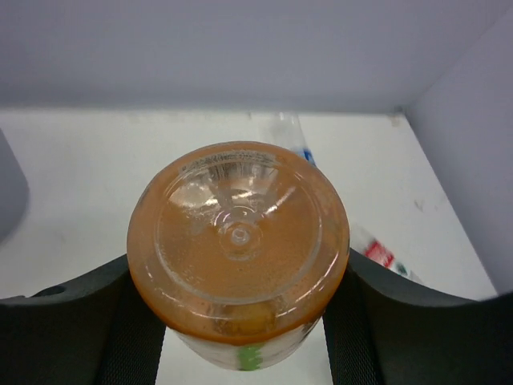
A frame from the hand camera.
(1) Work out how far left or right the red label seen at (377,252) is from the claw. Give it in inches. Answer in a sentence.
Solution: The arm's lateral step to align the jaws with the red label seen at (377,252) is 8.1 in to the right.
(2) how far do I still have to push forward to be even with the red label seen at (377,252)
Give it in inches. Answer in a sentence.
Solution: Only counting the approach direction, the red label seen at (377,252) is forward of the fingertip plane by 7.8 in.
